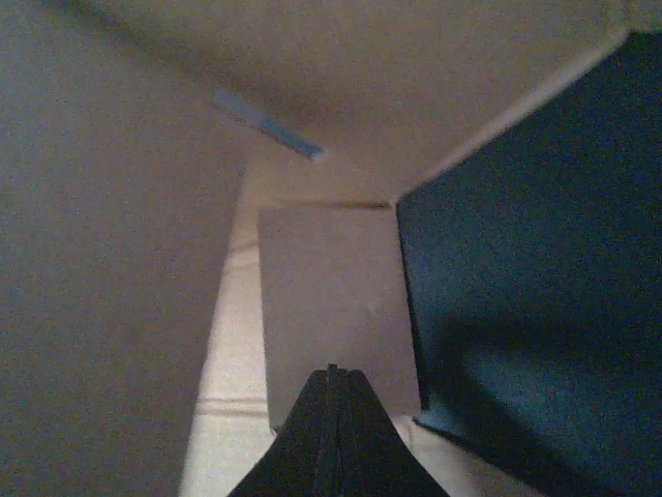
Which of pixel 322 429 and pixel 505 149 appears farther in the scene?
pixel 505 149

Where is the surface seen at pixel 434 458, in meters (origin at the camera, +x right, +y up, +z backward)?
(0.028, -0.054, -0.103)

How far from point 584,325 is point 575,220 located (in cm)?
2.3

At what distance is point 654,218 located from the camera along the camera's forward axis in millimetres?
81

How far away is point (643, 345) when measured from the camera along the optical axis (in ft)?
0.26

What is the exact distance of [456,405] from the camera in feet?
0.33

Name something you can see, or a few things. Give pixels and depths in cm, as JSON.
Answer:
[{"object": "box", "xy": [331, 300], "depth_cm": 11.1}]

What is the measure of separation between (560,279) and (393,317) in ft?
0.14

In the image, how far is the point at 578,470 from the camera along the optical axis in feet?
0.28

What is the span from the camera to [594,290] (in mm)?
86

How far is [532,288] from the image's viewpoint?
94mm

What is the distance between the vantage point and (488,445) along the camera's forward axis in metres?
0.10

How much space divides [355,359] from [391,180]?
0.05 metres

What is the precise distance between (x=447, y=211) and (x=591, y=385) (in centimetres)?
5.1

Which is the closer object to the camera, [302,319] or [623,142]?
[623,142]

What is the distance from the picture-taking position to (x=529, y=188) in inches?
3.79

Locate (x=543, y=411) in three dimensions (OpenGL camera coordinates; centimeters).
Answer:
(4.8, -3.6, -9.0)

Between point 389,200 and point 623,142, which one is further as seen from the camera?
point 389,200
